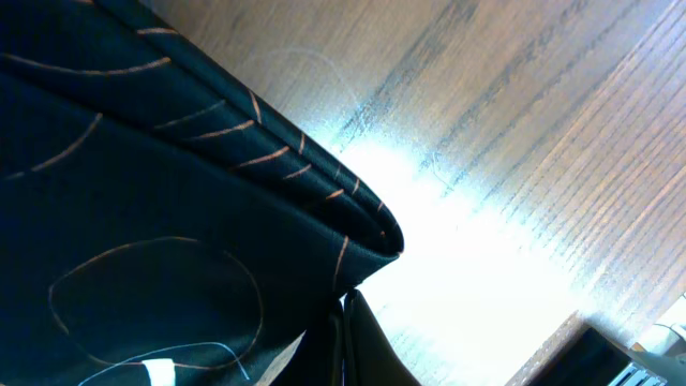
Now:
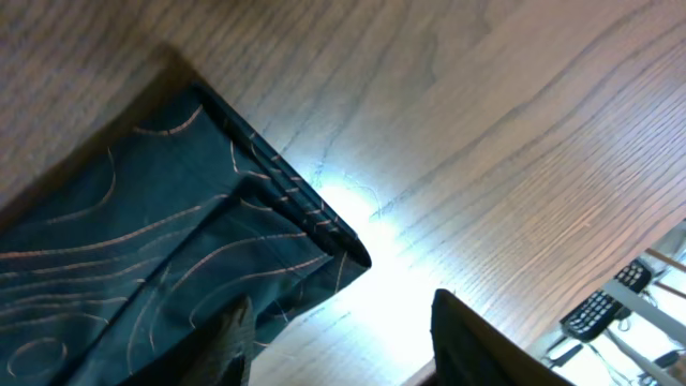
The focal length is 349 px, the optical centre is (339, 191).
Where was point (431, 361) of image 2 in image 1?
[514, 375]
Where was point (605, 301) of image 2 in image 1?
hidden
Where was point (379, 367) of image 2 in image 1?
out of view
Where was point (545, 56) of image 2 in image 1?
out of view
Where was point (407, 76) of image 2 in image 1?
out of view
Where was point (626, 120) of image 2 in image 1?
out of view
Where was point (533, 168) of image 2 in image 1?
out of view
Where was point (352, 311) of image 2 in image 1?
hidden
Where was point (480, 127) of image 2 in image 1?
out of view
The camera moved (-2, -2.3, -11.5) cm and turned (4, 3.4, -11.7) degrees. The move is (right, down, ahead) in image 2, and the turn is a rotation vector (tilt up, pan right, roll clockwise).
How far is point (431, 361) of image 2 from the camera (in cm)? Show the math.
In image 1: (514, 375)
Lens distortion: small
With the camera's turn undone = (514, 375) rotated by (-4, -3.4, 11.7) degrees = (452, 433)
Disparity in y = 433 - 361 = 72 px
Pixels from centre = 433 - 191 = 242 px
Depth = (focal length × move down - pixels from centre × move ahead) / disparity = (349 × (-2.3) - 242 × (-11.5)) / 72 = (-802.7 - (-2783)) / 72 = 1980.3 / 72 = 27.5 cm
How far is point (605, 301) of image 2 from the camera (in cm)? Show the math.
In image 1: hidden, so can't triangulate
Estimated depth ≈ 142.7 cm
